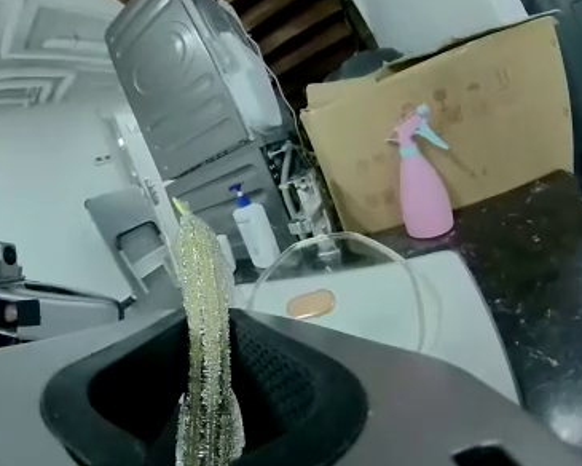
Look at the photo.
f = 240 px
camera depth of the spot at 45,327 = 11cm
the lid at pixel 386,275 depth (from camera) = 42cm
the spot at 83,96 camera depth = 167cm
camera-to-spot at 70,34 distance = 98cm
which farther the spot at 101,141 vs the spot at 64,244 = the spot at 101,141
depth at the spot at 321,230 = 50cm
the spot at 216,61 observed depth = 68cm
